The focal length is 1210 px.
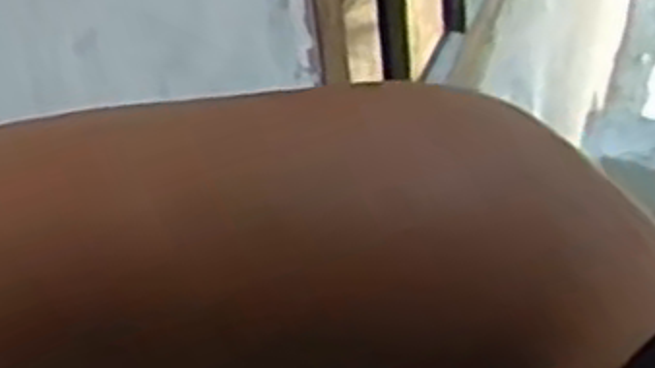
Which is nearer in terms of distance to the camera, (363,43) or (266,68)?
(266,68)

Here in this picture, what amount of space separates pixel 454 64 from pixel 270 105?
3.258 feet

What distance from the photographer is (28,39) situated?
0.49m

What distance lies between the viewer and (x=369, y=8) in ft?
3.42

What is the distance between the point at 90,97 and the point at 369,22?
54.1 cm

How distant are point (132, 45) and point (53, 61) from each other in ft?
0.20

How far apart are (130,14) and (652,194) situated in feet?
3.44

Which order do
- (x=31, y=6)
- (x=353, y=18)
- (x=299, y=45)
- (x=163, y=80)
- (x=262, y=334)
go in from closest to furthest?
(x=262, y=334) < (x=31, y=6) < (x=163, y=80) < (x=299, y=45) < (x=353, y=18)

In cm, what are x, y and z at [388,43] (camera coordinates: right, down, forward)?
(5.4, -12.3, 106.6)

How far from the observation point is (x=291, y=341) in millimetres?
280

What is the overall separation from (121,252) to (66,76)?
28.4cm

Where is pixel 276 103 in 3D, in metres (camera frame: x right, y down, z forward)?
(-0.012, -0.019, 0.284)

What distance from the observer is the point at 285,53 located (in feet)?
2.52

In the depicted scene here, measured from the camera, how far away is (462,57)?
1281mm

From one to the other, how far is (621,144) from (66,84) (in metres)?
1.25

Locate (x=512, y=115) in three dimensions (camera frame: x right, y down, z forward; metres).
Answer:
(0.048, -0.018, 0.309)

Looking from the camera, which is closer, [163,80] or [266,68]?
[163,80]

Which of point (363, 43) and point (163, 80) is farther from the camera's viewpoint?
point (363, 43)

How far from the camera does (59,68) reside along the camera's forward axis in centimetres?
52.0

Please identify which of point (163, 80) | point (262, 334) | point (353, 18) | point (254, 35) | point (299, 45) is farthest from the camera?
point (353, 18)

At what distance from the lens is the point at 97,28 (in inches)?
21.24

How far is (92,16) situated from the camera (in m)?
0.54

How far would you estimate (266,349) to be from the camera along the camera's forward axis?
0.28 metres
